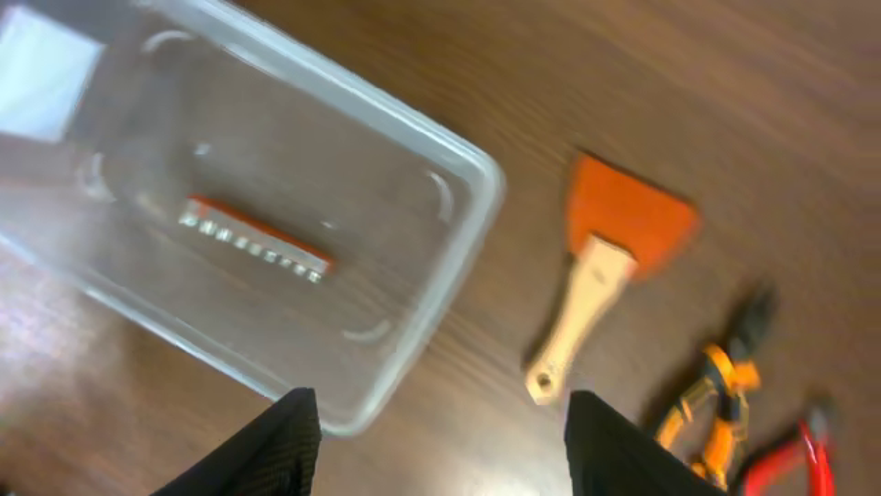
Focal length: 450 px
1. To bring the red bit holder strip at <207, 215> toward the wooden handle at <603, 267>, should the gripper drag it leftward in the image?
no
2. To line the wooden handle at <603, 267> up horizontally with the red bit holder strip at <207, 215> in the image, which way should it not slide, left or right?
right
